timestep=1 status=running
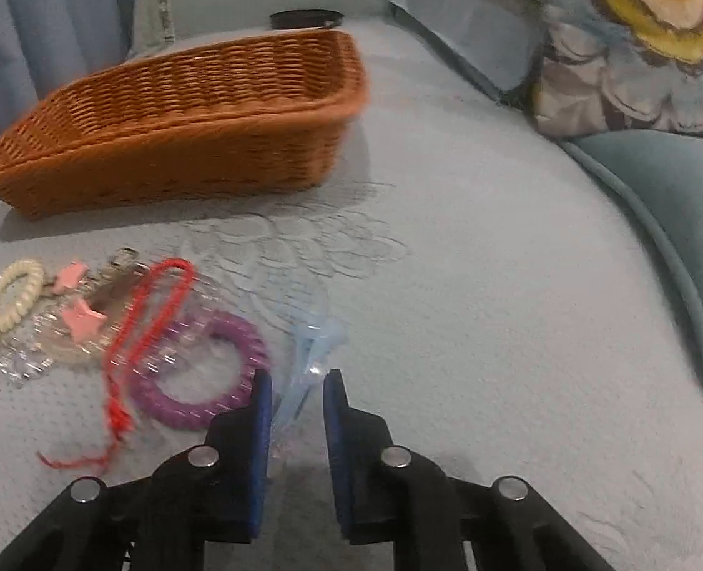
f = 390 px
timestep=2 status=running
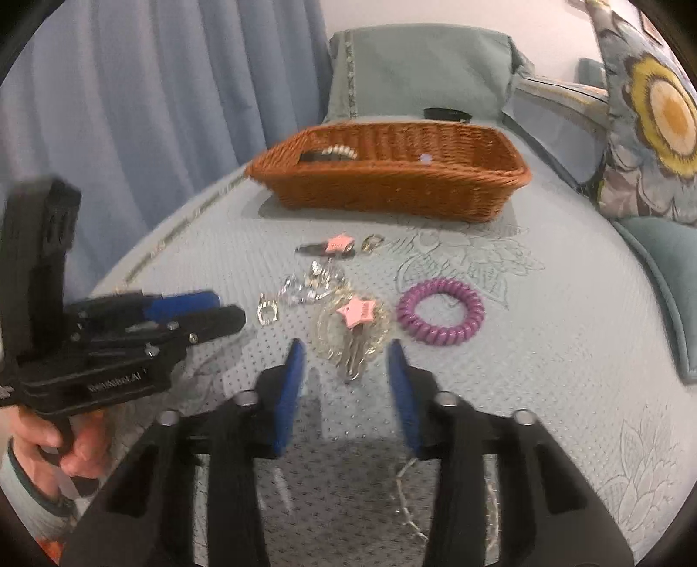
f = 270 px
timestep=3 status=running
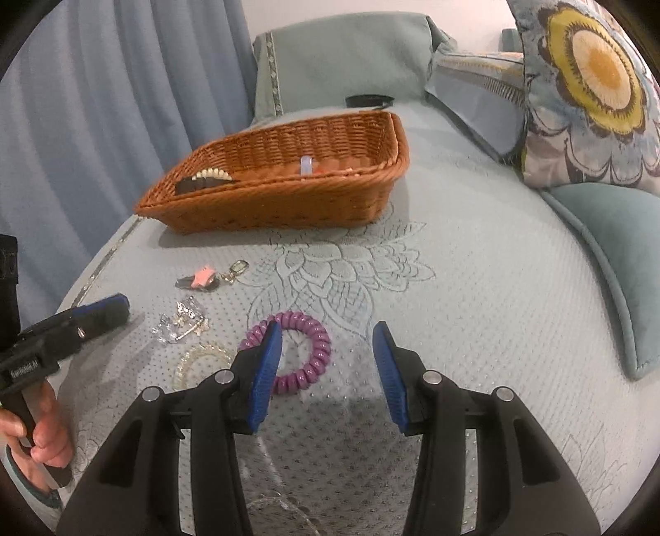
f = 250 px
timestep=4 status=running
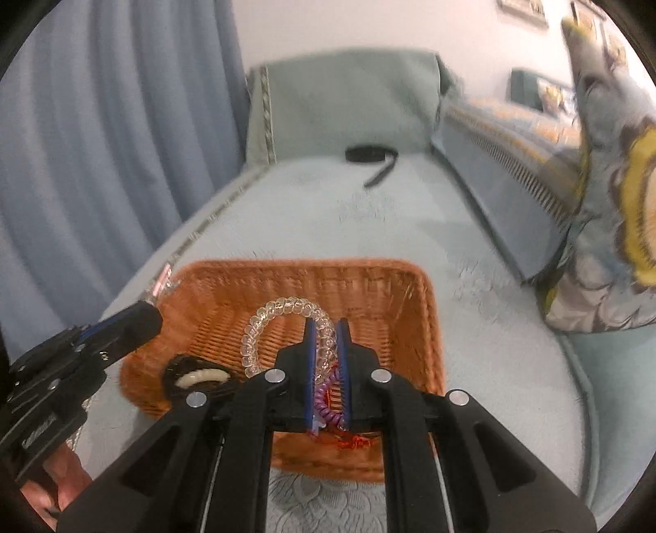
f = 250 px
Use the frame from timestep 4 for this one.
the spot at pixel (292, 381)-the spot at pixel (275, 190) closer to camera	The spot at pixel (292, 381)
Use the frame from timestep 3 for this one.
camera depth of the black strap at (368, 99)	783 millimetres
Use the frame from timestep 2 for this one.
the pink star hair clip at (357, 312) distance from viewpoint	158 millimetres
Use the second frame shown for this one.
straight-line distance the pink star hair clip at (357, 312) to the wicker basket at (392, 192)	129 millimetres
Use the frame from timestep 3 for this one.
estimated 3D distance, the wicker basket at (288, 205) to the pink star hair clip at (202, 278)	91 millimetres
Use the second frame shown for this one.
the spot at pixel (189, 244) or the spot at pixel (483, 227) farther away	The spot at pixel (189, 244)
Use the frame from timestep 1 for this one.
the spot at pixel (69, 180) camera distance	185 millimetres
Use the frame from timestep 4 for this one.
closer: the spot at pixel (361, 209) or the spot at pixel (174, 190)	The spot at pixel (361, 209)
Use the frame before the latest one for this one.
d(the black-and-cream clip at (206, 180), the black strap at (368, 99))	829 millimetres
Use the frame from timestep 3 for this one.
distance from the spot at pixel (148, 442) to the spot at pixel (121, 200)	684 millimetres
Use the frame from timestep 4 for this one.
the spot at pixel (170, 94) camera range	509 millimetres
